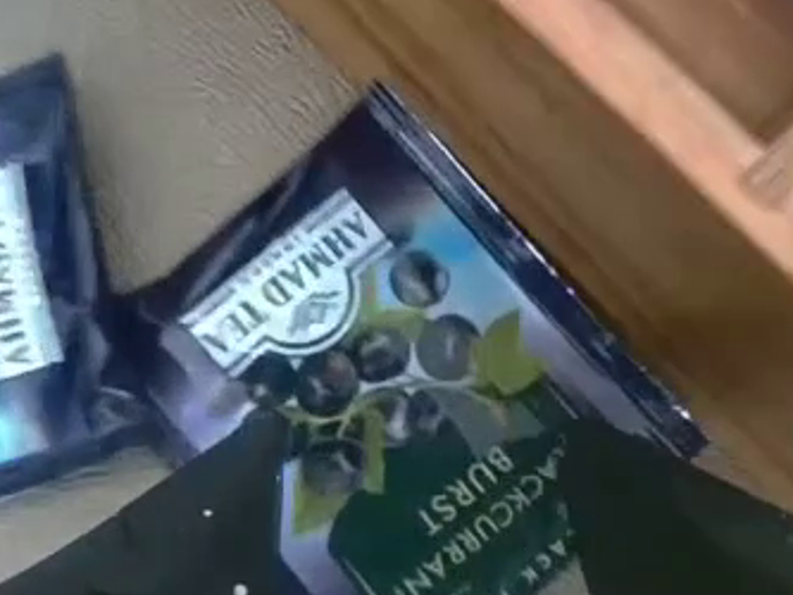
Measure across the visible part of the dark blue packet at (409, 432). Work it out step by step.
True size ≈ 7.0 cm
Edges: (229, 222), (542, 587)
Apparent size = √((542 - 229)² + (587 - 222)²) = 481 px
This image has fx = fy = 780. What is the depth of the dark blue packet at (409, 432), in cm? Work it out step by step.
Distance = focal length × true size / apparent size = 780 × 7.0 / 481 = 11.4 cm
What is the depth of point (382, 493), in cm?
10.9
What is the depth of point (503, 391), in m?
0.111
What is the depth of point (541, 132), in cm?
9.4
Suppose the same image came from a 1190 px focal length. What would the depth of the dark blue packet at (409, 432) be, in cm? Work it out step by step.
Distance = focal length × true size / apparent size = 1190 × 7.0 / 481 = 17.3 cm
